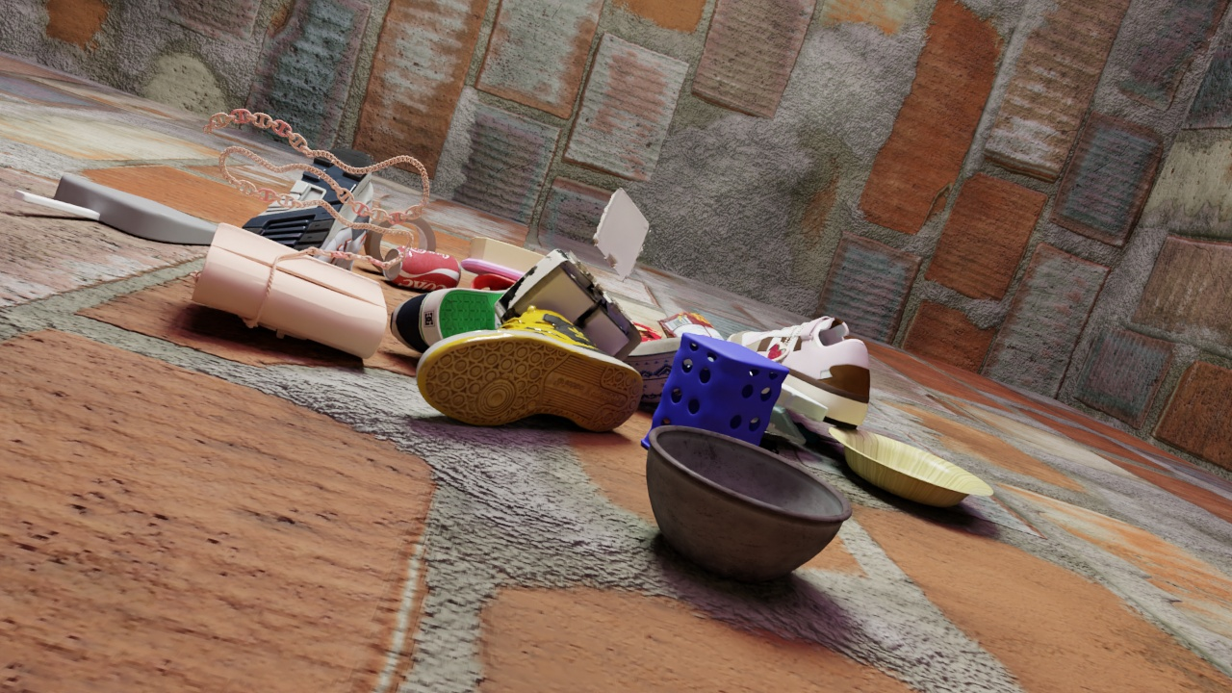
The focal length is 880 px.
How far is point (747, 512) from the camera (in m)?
0.576
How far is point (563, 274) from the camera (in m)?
0.870
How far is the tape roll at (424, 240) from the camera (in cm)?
122.0
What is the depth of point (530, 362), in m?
0.741
